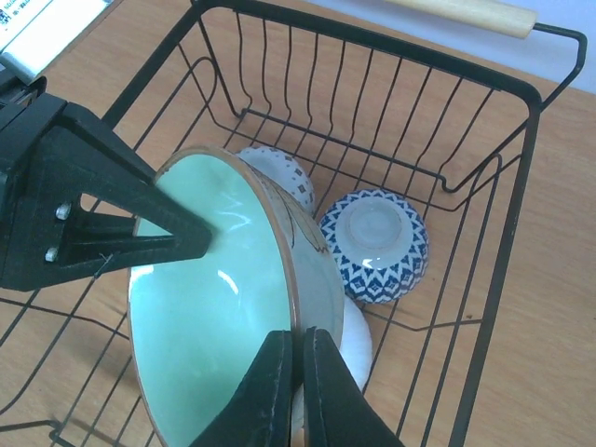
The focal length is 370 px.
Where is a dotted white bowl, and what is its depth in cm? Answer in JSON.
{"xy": [272, 162], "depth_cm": 35.7}
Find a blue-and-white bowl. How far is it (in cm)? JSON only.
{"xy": [375, 233], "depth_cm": 32.3}
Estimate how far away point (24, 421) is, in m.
0.347
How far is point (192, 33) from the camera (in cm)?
52.7
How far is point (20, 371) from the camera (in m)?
0.364
